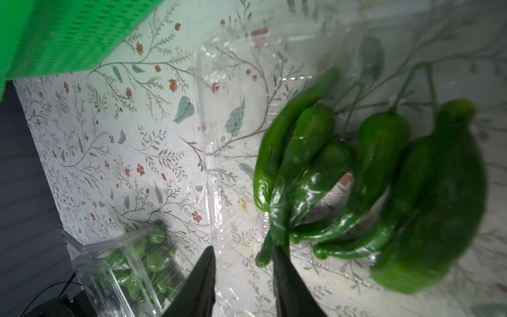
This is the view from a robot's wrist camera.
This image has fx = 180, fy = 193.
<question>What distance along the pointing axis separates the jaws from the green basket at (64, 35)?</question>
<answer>Roughly 102 millimetres.</answer>
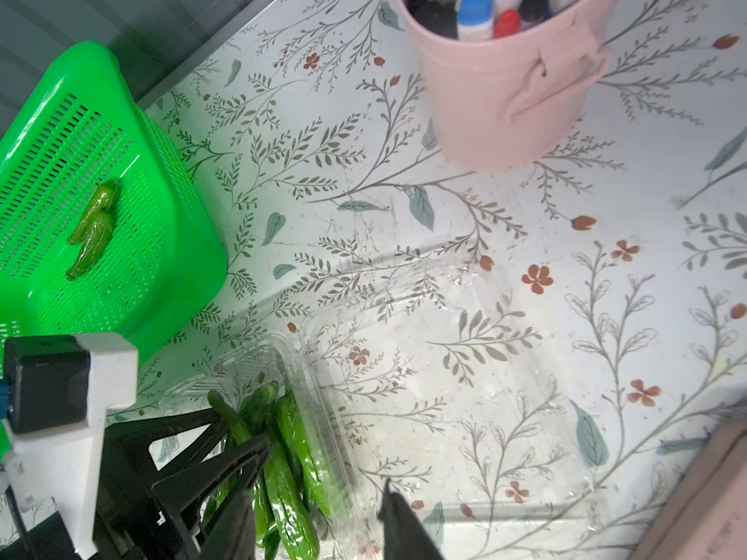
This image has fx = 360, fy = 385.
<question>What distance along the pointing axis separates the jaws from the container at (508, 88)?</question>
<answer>Roughly 134 millimetres.</answer>
